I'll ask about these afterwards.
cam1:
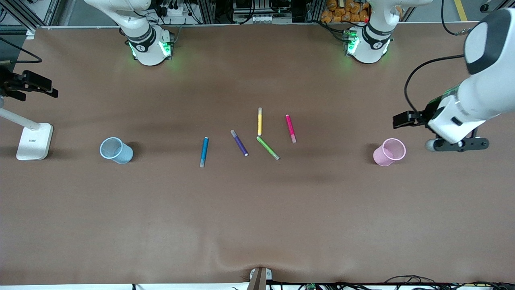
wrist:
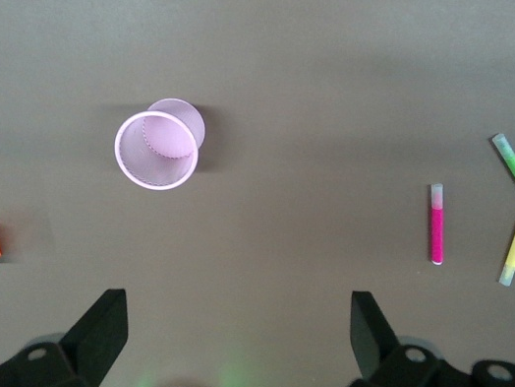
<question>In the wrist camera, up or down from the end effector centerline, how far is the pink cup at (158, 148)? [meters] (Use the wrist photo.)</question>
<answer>up 0.060</answer>
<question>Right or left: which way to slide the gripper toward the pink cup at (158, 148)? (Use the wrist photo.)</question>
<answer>left</answer>
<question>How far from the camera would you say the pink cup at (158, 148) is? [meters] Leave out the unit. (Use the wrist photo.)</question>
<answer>0.508</answer>
